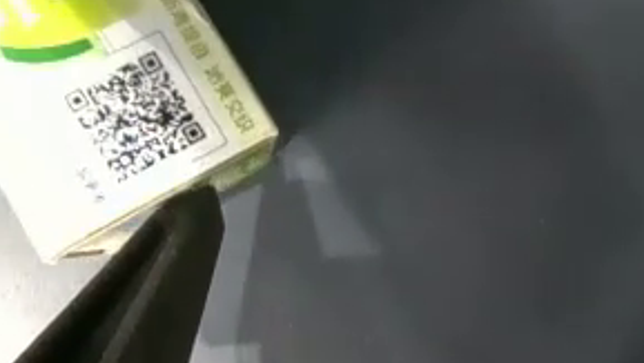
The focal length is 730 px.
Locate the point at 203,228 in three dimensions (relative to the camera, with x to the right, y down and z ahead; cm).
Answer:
(-1.8, 0.8, 12.2)

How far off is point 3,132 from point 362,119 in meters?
0.07

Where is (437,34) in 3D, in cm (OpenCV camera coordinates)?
(2.8, -3.5, 17.3)

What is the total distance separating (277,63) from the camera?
0.17 m

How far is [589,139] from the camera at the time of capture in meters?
0.18

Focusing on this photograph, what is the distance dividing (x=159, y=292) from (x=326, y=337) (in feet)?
0.25

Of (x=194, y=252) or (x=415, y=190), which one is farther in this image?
(x=415, y=190)

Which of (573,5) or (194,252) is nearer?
(194,252)

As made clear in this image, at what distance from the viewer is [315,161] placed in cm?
17.1

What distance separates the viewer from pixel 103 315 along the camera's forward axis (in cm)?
9.6

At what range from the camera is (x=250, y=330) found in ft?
0.56

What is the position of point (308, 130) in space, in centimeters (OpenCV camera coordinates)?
(-0.2, -1.1, 17.1)

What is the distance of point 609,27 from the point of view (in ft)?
0.58

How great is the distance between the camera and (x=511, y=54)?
174 mm

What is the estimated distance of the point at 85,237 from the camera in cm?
12.5

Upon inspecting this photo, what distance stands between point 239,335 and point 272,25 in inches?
2.77

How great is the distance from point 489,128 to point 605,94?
3.2 cm

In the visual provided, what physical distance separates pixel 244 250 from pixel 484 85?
2.70 inches

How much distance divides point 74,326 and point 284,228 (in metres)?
0.08

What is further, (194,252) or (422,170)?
(422,170)

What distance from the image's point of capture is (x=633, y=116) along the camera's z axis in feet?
0.58
